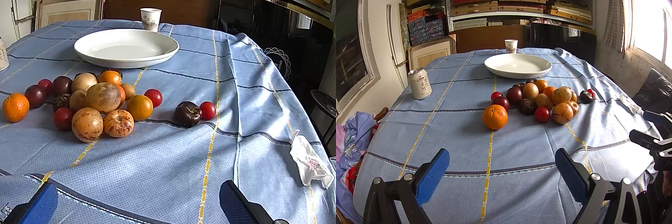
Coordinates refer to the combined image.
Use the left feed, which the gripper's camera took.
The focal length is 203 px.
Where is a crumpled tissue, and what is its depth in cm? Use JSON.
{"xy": [310, 163], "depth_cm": 21.2}
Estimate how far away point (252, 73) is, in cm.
44.2
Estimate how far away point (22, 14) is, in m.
1.343
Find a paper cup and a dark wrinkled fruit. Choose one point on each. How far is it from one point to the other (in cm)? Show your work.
Paper cup: at (150, 18), depth ≈ 61.6 cm
Dark wrinkled fruit: at (187, 114), depth ≈ 28.2 cm
Offset in the image plane ≈ 34.7 cm
Depth offset = 61.6 − 28.2 = 33.4 cm
Distance = √(offset in the image plane² + depth offset²) = √(34.7² + 33.4²) = 48.2 cm
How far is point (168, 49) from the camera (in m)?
0.489
